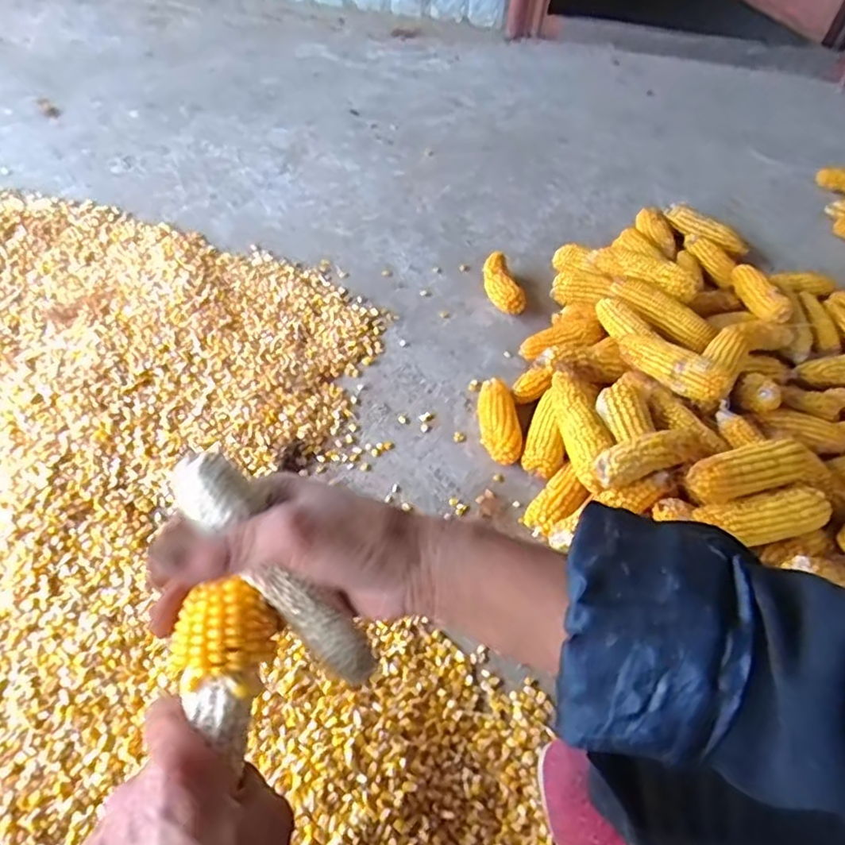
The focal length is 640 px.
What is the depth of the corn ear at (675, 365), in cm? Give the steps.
Endpoints: (618, 340), (726, 393)
Actual size ≈ 15.7 cm
Size in pixels = √((726 - 618)² + (393 - 340)²) = 120 px
Depth = focal length × actual size / size in pixels = 640 × 15.7 / 120 = 83.7 cm
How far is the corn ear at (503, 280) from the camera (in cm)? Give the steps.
Endpoints: (486, 258), (518, 315)
Actual size ≈ 10.5 cm
Size in pixels = √((518 - 486)² + (315 - 258)²) = 65 px
Depth = focal length × actual size / size in pixels = 640 × 10.5 / 65 = 103.4 cm
